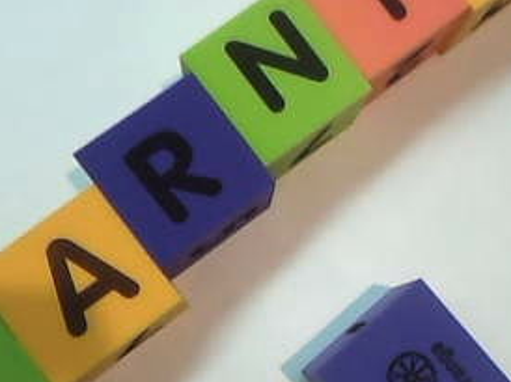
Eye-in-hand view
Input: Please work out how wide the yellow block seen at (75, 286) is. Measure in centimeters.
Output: 4.9 cm.
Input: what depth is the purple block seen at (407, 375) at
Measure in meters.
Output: 0.294 m.
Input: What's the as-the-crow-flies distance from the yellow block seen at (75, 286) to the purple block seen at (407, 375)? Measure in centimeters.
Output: 11.7 cm.
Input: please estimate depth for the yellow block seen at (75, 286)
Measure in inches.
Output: 11.2 in.
